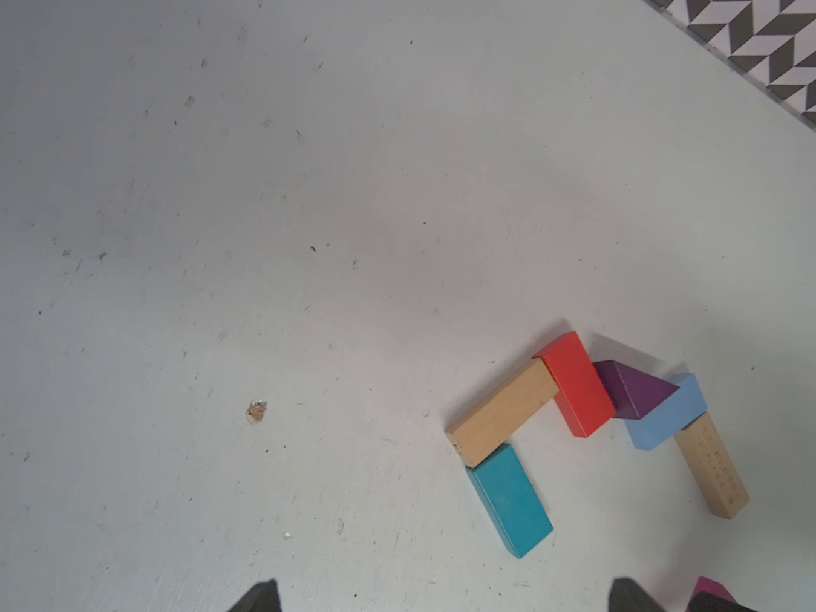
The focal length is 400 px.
> Give the horizontal offset in the image from the fingertips to the teal block at pixel x=499, y=478. Give it in inches. Tell me briefly.
Should be 2.1 in to the right.
> Give the horizontal offset in the image from the fingertips to the plain tan wooden block at pixel x=512, y=404. Give it in inches. Tell me briefly.
Should be 2.4 in to the right.
> Give the horizontal offset in the image from the fingertips to the red rectangular block at pixel x=584, y=402. Give it in inches. Tell me briefly.
Should be 4.4 in to the right.
> Give the horizontal offset in the image from the fingertips to the light blue rectangular block at pixel x=685, y=404. Give it in inches. Tell me briefly.
Should be 7.7 in to the right.
> Give the horizontal offset in the image from the fingertips to the dark purple triangle at pixel x=637, y=392. Give it in inches. Tell me briefly.
Should be 5.7 in to the right.
> Determine if the end effector, advanced 20 in along its pointing direction, would still be short of the red rectangular block at pixel x=584, y=402.
no
